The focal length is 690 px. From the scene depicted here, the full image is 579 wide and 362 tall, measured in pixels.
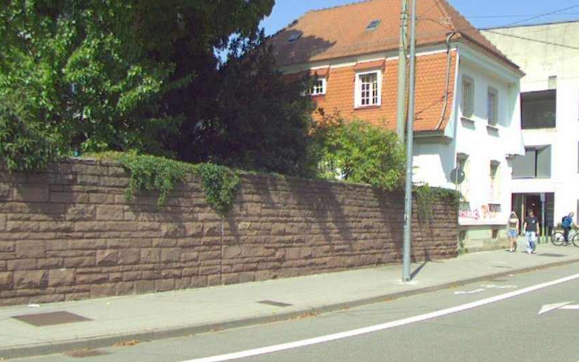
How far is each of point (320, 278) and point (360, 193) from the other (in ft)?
13.3

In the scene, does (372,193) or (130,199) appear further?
(372,193)

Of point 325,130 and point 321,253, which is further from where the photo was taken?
point 325,130

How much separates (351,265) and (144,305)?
29.2ft

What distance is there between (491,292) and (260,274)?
16.5 ft

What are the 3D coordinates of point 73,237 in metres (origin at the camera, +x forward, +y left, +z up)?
(11.55, 3.73, -0.93)

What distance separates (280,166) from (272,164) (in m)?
0.23

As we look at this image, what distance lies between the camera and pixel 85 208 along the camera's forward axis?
1171 cm

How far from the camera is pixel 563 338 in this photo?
916 centimetres

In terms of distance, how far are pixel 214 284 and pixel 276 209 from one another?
2.71 m

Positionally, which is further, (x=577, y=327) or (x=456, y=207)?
(x=456, y=207)

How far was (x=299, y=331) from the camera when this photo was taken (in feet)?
31.8

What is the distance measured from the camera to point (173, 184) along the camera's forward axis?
1336cm

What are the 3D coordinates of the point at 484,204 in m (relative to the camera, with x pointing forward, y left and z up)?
(29.98, -8.36, -1.01)

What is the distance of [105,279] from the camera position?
39.4 feet

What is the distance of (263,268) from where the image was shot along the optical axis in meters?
15.7

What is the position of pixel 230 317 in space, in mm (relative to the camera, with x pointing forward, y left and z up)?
(10475, 930, -2030)

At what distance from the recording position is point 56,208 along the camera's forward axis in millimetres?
11316

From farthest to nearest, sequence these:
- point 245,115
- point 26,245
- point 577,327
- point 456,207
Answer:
point 456,207
point 245,115
point 26,245
point 577,327

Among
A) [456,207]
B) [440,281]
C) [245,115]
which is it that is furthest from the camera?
[456,207]

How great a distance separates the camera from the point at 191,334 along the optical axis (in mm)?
9514

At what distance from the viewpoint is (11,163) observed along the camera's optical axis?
34.5ft

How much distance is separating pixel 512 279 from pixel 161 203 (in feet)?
32.9
